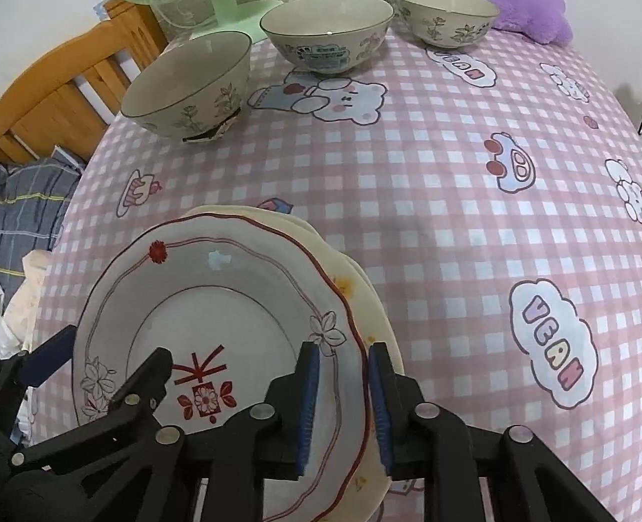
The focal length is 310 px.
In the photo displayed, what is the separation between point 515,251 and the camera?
182 millimetres

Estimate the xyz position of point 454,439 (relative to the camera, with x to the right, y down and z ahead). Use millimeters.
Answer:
(33, 45, 63)

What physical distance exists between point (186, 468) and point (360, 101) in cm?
28.8

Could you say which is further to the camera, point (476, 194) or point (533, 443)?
point (476, 194)

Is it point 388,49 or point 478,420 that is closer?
point 478,420

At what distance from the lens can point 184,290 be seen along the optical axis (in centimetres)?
16.8

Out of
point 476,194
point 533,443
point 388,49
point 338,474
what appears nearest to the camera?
point 533,443

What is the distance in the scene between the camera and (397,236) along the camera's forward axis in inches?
7.79

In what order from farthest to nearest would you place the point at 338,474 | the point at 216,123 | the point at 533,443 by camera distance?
the point at 216,123
the point at 338,474
the point at 533,443

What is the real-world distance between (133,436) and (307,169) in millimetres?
205

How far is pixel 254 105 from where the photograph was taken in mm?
274

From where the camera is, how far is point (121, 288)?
0.517 feet

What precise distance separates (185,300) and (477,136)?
256 mm

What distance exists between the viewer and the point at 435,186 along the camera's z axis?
209mm

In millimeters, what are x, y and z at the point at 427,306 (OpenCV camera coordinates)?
(65, 27, 177)

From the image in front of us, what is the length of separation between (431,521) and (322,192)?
8.06 inches

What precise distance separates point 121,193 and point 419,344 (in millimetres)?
298

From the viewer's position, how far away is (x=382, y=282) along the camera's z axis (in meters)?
0.187

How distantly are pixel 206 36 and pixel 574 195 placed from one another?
372 millimetres

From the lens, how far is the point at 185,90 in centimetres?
25.0

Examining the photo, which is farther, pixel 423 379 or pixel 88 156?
pixel 88 156

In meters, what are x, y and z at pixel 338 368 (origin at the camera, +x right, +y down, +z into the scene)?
(0.007, 0.045, 0.123)

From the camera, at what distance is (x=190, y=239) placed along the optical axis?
15.7 cm
